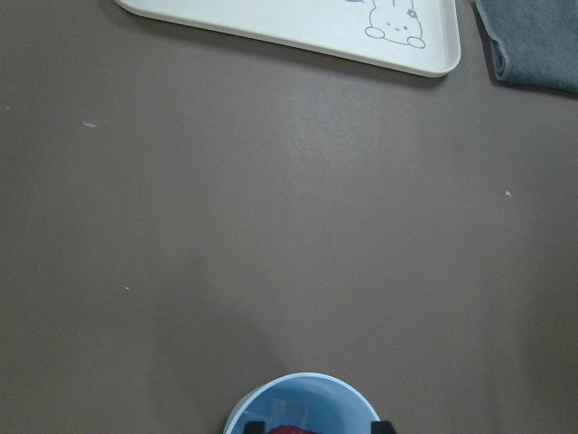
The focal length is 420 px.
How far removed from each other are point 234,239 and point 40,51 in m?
0.192

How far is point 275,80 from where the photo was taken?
33.7 cm

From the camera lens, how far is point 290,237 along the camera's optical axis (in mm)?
299

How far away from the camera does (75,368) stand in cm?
24.1

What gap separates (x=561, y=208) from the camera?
0.371 metres

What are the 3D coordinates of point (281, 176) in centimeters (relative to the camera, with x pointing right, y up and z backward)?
(-0.6, 3.2, -31.2)

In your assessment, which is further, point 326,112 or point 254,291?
point 326,112

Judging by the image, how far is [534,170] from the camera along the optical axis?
377 millimetres

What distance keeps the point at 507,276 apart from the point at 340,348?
0.154 m

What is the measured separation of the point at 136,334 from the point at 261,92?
198mm

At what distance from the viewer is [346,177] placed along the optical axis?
1.068 feet

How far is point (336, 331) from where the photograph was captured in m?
0.286

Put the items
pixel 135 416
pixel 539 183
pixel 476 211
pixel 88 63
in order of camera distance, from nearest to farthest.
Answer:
pixel 135 416, pixel 88 63, pixel 476 211, pixel 539 183

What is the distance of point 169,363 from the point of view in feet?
0.833

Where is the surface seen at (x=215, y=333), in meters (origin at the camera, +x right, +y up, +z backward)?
(-0.047, -0.072, -0.266)

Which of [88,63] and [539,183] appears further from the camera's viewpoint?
[539,183]

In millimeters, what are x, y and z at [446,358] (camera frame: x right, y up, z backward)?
(112, -99, -299)

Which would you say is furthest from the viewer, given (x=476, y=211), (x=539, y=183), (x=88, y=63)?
(x=539, y=183)

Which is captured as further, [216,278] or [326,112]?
[326,112]

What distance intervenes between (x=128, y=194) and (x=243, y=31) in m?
0.161

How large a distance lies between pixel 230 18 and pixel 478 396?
0.344 meters

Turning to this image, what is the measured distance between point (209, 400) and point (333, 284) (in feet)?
0.362

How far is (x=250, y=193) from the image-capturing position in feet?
0.989
